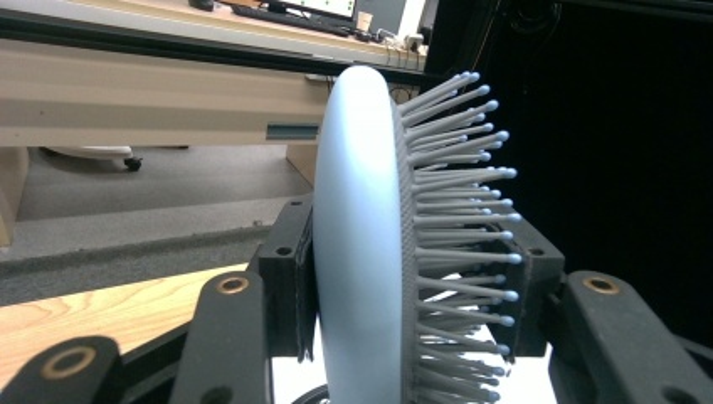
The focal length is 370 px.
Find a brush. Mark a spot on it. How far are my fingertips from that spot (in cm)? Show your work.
Where the fingertips would meet: at (388, 226), depth ~ 11.4 cm
Brush: at (407, 217), depth ~ 7.5 cm
Forward = object depth - fingertip depth = 7.5 - 11.4 = -3.9 cm
Right of the fingertips ~ 0.1 cm
Down from the fingertips ~ -0.4 cm
Total distance = sqrt(forward**2 + right**2 + down**2) = sqrt((-3.9)**2 + 0.1**2 + (-0.4)**2) = 3.9 cm
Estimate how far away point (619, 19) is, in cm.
98.9
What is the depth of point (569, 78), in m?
1.15
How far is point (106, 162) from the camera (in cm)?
162.1
